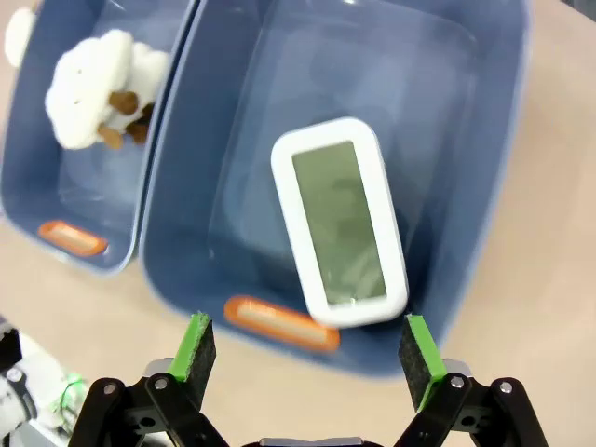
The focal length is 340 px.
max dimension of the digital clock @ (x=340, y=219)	13.7 cm
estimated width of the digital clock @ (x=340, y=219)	7.0 cm
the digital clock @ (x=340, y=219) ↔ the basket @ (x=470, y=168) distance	9.7 cm
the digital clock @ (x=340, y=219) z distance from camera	21.4 cm
